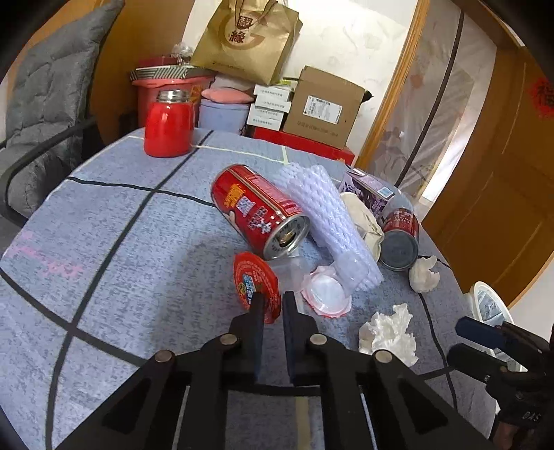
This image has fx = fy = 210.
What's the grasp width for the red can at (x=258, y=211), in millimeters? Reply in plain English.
The estimated width of the red can at (x=258, y=211) is 48 millimetres.
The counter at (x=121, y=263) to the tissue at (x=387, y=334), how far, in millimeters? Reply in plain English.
The counter at (x=121, y=263) and the tissue at (x=387, y=334) are 199 millimetres apart.
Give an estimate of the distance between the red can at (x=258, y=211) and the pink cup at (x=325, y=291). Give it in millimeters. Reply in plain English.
From the red can at (x=258, y=211) to the pink cup at (x=325, y=291) it is 85 millimetres.
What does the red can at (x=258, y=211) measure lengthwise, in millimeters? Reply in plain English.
The longest measurement of the red can at (x=258, y=211) is around 97 millimetres.
